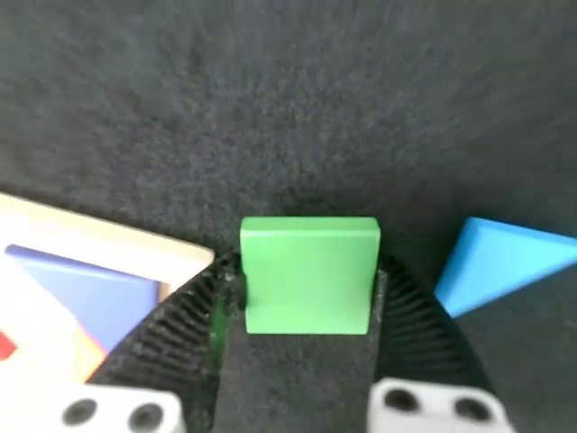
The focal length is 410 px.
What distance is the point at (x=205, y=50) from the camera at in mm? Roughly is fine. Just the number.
105
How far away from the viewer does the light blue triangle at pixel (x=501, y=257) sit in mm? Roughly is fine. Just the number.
120
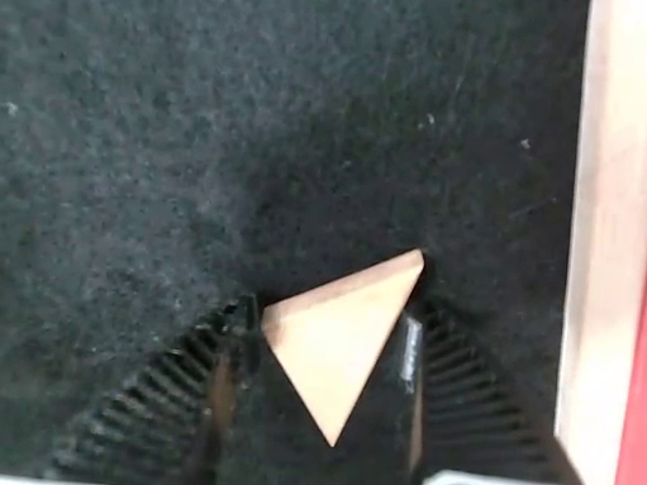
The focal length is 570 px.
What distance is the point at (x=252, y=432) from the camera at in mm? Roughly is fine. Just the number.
143
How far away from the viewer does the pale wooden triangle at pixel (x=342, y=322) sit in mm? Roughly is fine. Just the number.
123
